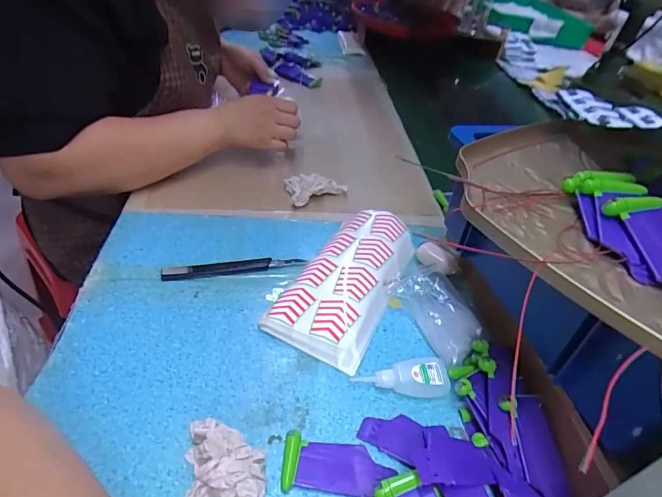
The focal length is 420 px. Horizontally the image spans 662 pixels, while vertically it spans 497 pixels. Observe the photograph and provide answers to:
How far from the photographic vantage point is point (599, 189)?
317mm

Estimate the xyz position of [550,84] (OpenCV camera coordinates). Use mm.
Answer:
(576, -432, 1123)

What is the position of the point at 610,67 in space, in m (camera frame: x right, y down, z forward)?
(0.672, -0.436, 1.033)

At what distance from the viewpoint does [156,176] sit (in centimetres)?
56.2

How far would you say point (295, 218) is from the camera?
56.8 cm

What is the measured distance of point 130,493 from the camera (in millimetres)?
300

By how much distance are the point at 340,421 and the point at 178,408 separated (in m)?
0.14

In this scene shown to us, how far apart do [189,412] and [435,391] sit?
21.6 cm

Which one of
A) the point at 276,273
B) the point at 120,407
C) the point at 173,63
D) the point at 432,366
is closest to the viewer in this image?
the point at 120,407

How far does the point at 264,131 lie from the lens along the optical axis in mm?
620

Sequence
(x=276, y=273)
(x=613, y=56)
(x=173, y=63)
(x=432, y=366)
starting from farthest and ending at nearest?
1. (x=613, y=56)
2. (x=173, y=63)
3. (x=276, y=273)
4. (x=432, y=366)

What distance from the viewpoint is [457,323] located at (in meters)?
0.43

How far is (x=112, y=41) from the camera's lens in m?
0.44

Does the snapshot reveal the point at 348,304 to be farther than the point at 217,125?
No

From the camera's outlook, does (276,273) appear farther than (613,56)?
No

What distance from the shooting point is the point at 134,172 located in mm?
551

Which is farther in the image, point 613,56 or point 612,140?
point 613,56

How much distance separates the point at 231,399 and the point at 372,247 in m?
0.23

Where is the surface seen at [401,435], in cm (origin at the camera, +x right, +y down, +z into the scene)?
(5.8, 15.7, 35.3)

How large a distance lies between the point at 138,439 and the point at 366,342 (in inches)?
8.46

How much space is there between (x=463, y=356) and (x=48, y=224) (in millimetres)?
611

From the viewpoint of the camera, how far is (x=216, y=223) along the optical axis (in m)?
0.53

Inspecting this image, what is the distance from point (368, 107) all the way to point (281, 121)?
33.4cm
